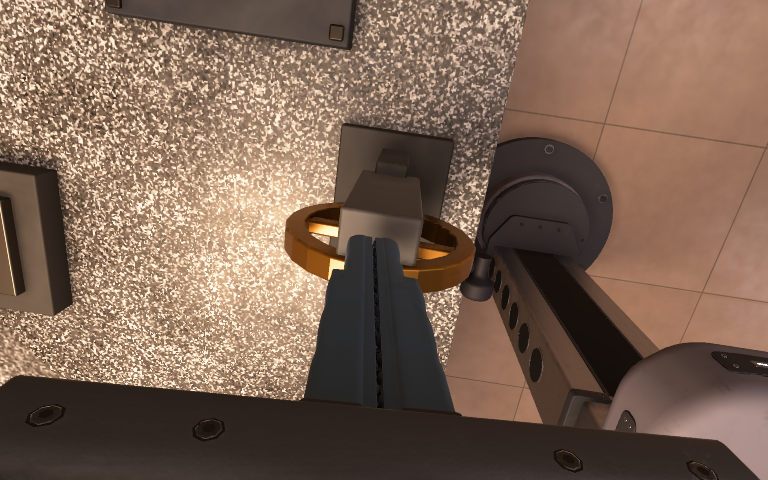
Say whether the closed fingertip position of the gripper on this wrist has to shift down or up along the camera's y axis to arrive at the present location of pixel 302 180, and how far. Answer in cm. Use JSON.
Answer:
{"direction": "up", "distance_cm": 6.6}

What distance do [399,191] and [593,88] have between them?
1.112 m

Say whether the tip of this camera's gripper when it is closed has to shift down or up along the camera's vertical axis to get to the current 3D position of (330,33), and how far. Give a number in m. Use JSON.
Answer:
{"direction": "up", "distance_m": 0.173}

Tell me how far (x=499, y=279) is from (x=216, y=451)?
1.040 m

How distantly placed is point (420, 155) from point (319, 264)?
0.180 metres

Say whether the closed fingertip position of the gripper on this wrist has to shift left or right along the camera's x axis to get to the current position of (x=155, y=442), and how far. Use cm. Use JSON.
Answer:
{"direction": "left", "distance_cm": 2.7}

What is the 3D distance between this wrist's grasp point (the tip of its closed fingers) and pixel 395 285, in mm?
57

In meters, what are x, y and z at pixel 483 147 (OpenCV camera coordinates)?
(0.090, -0.084, 0.388)

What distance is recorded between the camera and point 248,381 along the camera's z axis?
0.490 metres

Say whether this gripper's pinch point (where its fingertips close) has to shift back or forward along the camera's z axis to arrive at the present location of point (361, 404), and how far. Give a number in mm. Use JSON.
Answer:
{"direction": "back", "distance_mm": 116}

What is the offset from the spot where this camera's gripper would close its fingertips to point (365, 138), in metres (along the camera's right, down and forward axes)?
(-0.010, -0.098, 0.166)

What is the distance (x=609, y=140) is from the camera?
47.19 inches

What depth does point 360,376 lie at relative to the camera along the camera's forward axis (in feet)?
0.331

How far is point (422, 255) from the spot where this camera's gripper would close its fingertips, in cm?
7.2

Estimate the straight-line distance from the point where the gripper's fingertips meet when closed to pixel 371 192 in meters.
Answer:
0.064

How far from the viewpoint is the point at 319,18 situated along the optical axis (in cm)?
33.9

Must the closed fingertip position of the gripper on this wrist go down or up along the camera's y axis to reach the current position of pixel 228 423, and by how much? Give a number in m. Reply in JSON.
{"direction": "down", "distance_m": 0.020}

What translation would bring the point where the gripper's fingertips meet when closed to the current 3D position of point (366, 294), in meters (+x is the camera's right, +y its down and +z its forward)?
(0.001, 0.009, -0.064)

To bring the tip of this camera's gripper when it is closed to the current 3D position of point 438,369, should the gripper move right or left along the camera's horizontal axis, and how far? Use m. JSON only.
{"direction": "right", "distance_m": 0.020}

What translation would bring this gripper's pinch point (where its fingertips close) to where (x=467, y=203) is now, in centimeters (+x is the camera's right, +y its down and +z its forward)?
(8.6, -4.4, 19.8)
